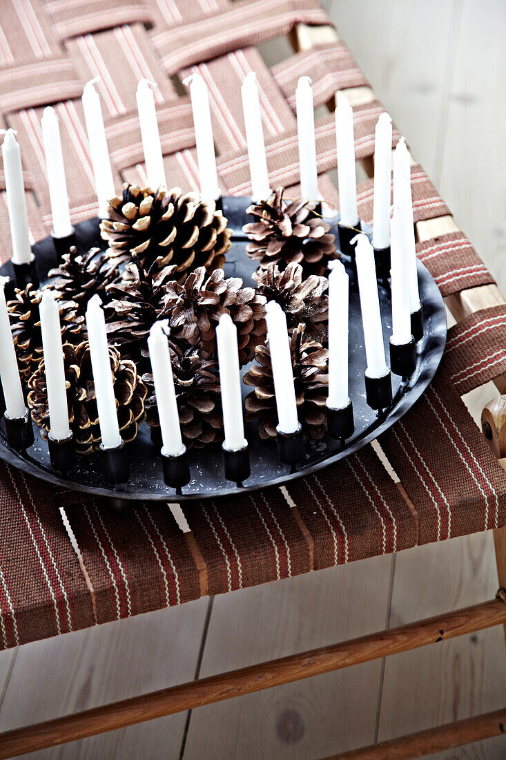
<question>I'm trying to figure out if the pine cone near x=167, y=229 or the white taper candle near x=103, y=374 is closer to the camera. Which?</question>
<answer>the white taper candle</answer>
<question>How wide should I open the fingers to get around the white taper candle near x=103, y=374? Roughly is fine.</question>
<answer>~0.01 m</answer>
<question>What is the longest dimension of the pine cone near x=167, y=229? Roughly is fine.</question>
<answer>~0.09 m</answer>
